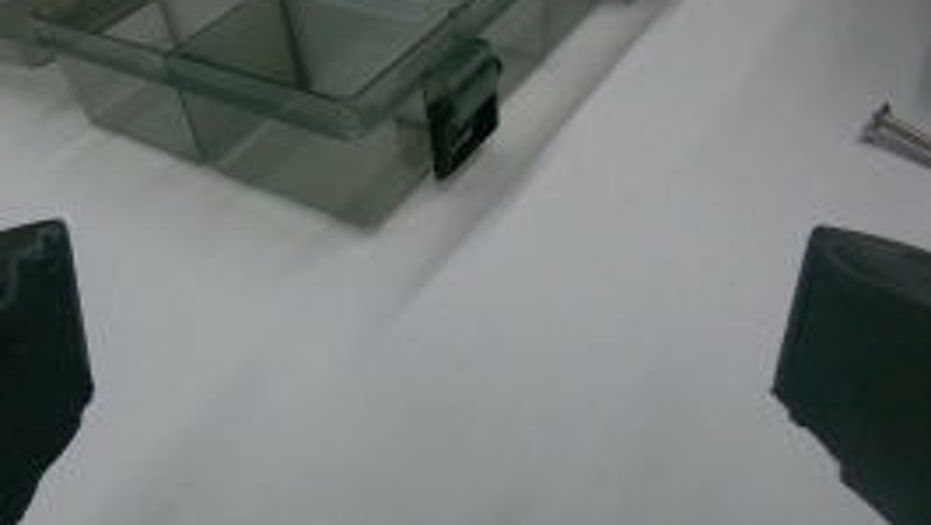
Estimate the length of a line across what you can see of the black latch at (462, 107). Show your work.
Physical size ≈ 3.2 cm
Opposite edges: (462, 47), (462, 162)
Size in the image = 162 − 47 = 115 px
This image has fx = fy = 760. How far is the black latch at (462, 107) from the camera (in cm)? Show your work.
Depth = focal length × physical size / size in the image = 760 × 3.2 / 115 = 21.1 cm
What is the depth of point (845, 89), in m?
0.223
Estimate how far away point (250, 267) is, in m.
0.203
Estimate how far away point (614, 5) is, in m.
0.273
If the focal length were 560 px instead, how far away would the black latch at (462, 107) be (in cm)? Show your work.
Depth = focal length × physical size / size in the image = 560 × 3.2 / 115 = 15.6 cm
